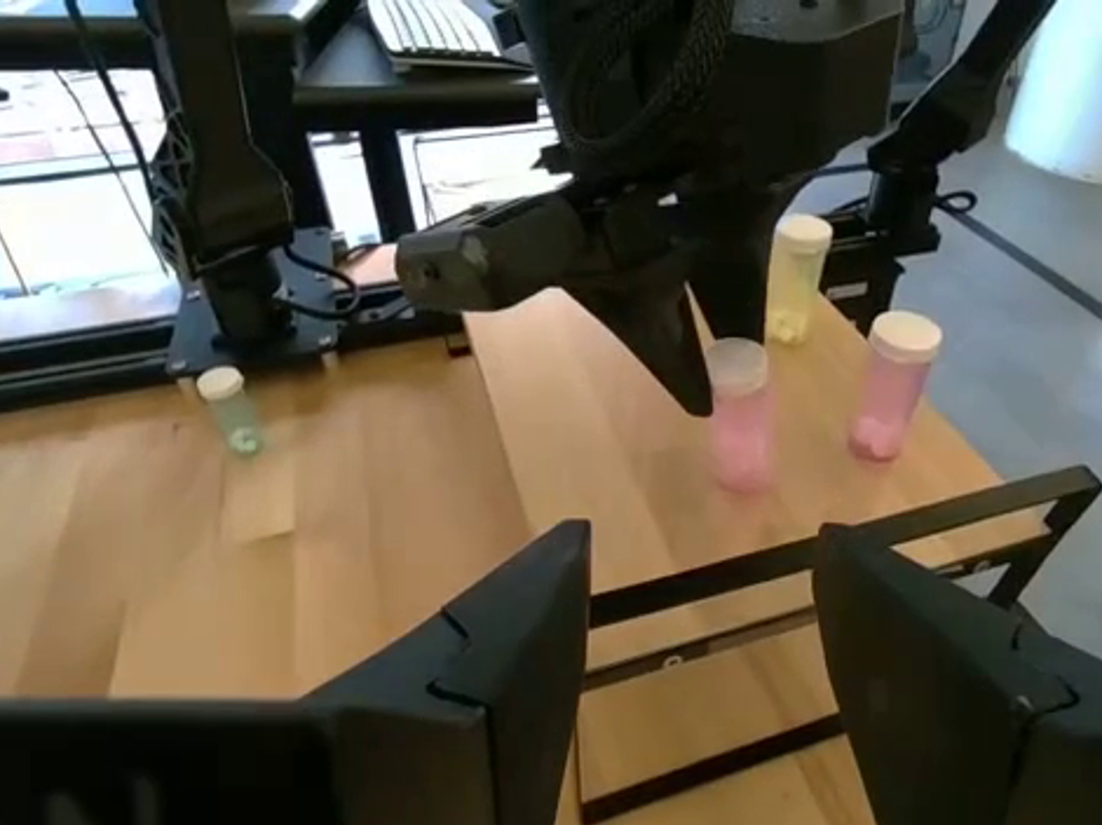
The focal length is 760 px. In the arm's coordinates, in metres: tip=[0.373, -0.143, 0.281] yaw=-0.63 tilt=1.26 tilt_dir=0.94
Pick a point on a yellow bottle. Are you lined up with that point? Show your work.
Yellow bottle: pixel (796, 280)
Going straight down, the gripper lands: below the picture
Error right in the picture ≈ 0.067 m
Error up in the picture ≈ 0.266 m
Picture right, in the arm's axes = (cos(yaw), sin(yaw)) = (cos(-0.63), sin(-0.63)) = (0.808, -0.589)
Picture up, in the arm's axes = (-sin(yaw), cos(yaw)) = (0.589, 0.808)
Move = error right × picture right + error up × picture up = 0.067 × (0.808, -0.589) + 0.266 × (0.589, 0.808) = (0.211, 0.175) m
New position = tip + move = (0.373, -0.143) + (0.211, 0.175) = (0.584, 0.032) m
Distance to move = √(0.211² + 0.175²) = 0.274 m
Lined up (within 0.02 m)? 0.274 ≥ 0.02, so no
